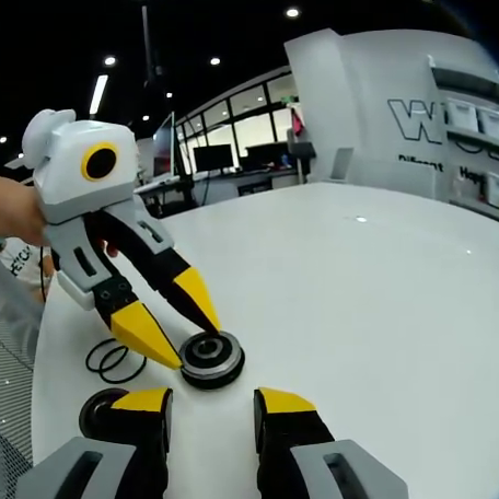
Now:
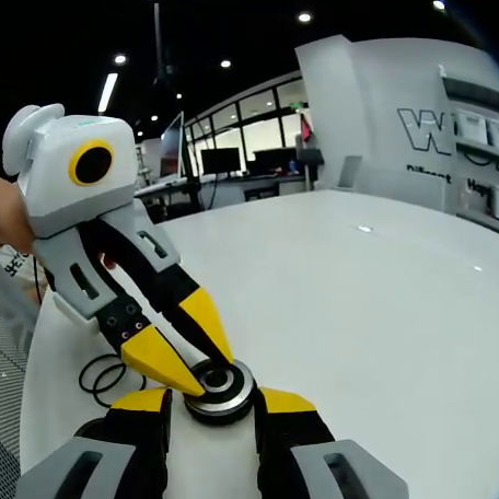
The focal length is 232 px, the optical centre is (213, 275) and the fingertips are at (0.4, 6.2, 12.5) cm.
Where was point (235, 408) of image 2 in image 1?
[224, 372]
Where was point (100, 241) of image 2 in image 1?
[102, 230]
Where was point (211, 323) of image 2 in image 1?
[202, 296]
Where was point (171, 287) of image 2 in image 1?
[166, 266]
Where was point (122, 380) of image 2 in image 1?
[124, 360]
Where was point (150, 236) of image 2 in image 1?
[148, 226]
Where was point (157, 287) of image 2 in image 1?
[154, 266]
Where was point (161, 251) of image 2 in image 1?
[157, 237]
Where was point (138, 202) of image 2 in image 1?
[137, 198]
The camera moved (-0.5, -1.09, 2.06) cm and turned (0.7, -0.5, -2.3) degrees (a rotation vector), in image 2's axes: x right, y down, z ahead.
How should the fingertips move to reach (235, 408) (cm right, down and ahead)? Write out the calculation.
Match in image 1: (224, 372)
Lens distortion: too large to triangulate
Depth by eye ≈ 10.7 cm
Right of the camera ≈ 1.2 cm
Down from the camera ≈ 7.0 cm
From the fingertips = (right, down, depth) − fingertips = (1.2, 7.0, 10.7) − (0.4, 6.2, 12.5) = (0.8, 0.8, -1.8) cm
Between the fingers? yes
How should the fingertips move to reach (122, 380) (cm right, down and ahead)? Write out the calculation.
Match in image 1: (124, 360)
Lens distortion: too large to triangulate
Depth by eye ≈ 15.1 cm
Right of the camera ≈ -6.8 cm
Down from the camera ≈ 7.8 cm
From the fingertips = (right, down, depth) − fingertips = (-6.8, 7.8, 15.1) − (0.4, 6.2, 12.5) = (-7.2, 1.6, 2.6) cm
Between the fingers? no
